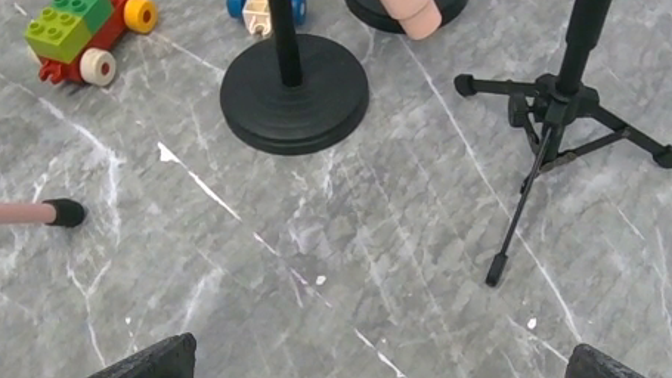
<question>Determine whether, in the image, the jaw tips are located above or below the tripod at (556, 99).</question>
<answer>Below.</answer>
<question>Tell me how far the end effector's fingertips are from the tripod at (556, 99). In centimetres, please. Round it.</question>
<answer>29cm.</answer>
